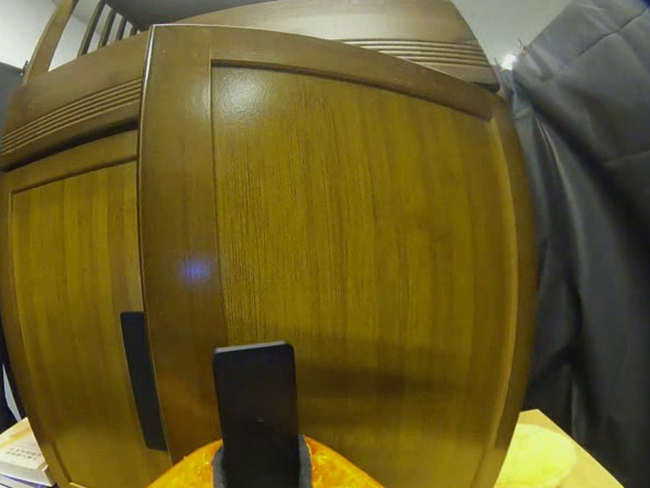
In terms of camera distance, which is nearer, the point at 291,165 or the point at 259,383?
the point at 259,383

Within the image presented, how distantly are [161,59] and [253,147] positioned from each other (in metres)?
0.081

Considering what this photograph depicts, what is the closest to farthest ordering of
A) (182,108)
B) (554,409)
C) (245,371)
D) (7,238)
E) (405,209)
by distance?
1. (245,371)
2. (182,108)
3. (405,209)
4. (7,238)
5. (554,409)

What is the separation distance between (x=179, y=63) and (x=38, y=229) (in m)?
0.269

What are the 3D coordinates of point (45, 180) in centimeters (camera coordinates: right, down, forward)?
(-28.9, -9.1, 28.2)

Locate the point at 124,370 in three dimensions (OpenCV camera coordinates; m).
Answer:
(-0.186, 0.131, 0.269)

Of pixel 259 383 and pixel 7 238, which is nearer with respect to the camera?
pixel 259 383

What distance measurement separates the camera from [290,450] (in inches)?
4.29

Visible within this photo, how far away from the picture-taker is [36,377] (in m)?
0.275

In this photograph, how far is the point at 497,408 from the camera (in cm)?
24.6

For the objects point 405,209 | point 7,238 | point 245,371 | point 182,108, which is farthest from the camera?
point 7,238

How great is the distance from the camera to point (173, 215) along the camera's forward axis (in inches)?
6.09

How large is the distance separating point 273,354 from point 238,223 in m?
0.082

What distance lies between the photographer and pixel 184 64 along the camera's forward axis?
0.527ft

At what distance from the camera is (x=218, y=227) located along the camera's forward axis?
166mm

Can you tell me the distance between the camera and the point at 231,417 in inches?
4.14

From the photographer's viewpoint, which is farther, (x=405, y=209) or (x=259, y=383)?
(x=405, y=209)

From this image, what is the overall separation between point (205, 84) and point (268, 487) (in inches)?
8.57

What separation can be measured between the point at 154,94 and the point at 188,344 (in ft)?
0.482

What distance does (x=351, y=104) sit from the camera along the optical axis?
20.0cm

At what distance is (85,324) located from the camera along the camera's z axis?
274 mm

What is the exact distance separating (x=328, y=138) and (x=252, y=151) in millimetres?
46

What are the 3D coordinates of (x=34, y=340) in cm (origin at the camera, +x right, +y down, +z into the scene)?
(-32.0, 11.0, 27.6)
